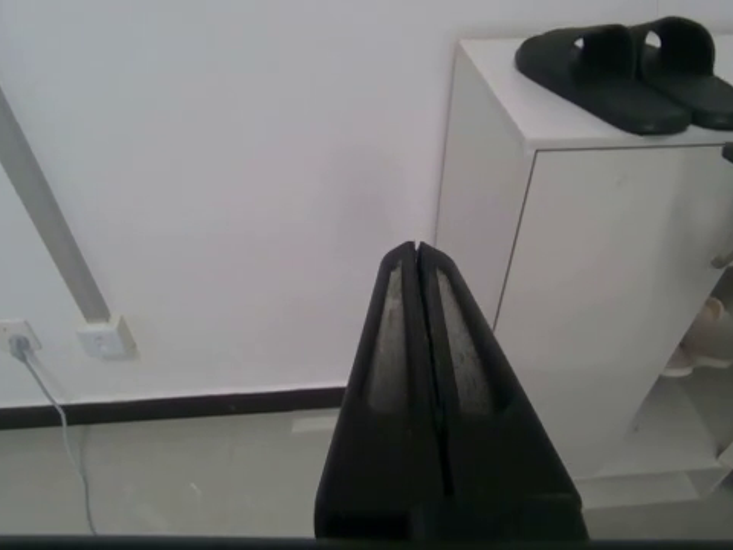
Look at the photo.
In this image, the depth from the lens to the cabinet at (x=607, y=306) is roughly 17.2 inches.
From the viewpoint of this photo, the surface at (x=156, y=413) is 31.8 inches away.
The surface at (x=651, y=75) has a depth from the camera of 15.0 inches.
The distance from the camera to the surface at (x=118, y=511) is 29.0 inches.
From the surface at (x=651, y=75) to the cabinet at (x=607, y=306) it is 7.6 inches.
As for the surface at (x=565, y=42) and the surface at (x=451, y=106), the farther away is the surface at (x=451, y=106).
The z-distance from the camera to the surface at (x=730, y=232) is 15.6 inches.
